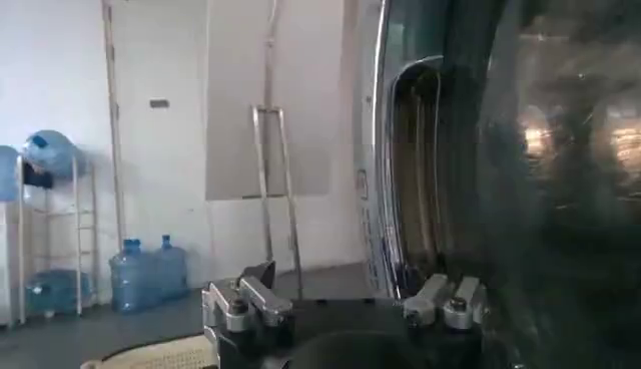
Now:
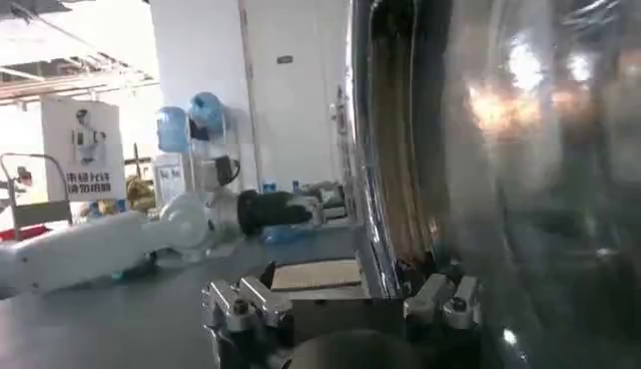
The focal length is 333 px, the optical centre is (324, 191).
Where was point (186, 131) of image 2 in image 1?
[17, 176]
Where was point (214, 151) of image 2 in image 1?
[59, 201]
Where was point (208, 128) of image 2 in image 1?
[53, 174]
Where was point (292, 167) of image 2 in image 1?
[163, 220]
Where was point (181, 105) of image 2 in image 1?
[13, 145]
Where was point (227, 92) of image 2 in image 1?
[82, 133]
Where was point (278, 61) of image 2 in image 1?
[151, 104]
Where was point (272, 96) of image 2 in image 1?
[142, 141]
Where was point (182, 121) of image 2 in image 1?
[11, 164]
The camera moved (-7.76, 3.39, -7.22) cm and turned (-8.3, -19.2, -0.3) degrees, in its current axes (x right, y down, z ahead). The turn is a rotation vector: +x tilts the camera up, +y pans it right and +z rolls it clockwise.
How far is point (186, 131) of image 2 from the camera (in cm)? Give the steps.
Match in image 1: (17, 176)
Lens distortion: small
Without the rotation = (17, 176) rotated by (8.3, 19.2, 0.3) degrees = (177, 134)
Parallax in x = 177 - 186 = -9 px, too small to triangulate
Estimated depth ~ 335.2 cm
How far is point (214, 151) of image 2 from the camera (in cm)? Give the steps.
Match in image 1: (59, 201)
Lens distortion: small
Without the rotation = (59, 201) rotated by (8.3, 19.2, 0.3) degrees = (207, 154)
Parallax in x = 207 - 214 = -7 px, too small to triangulate
Estimated depth ~ 375.4 cm
